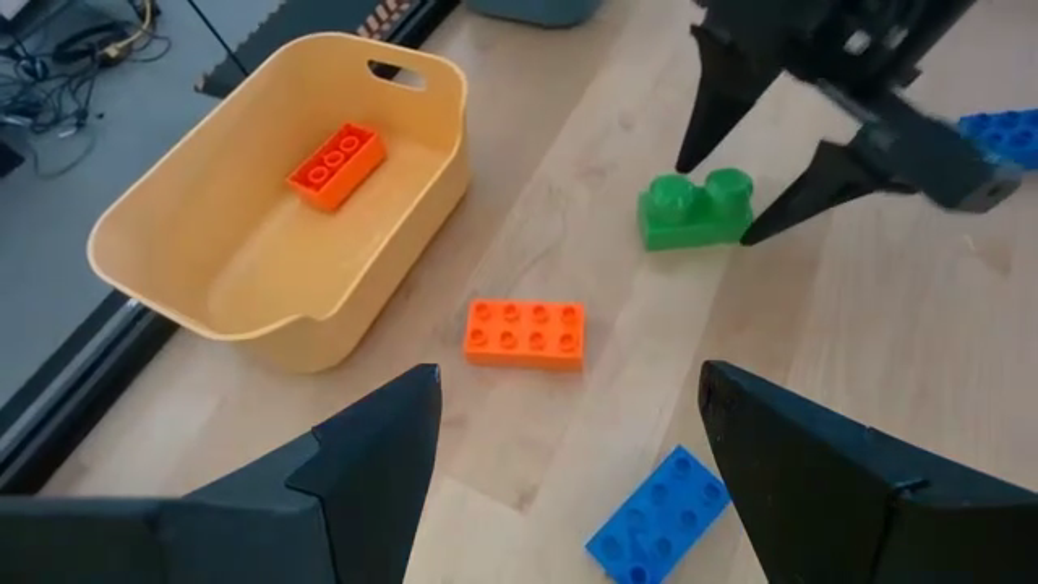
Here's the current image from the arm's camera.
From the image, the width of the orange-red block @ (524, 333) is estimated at 3.5 cm.
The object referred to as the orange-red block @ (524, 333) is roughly 6.3 cm long.
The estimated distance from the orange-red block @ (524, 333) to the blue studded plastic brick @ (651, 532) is 11.4 cm.
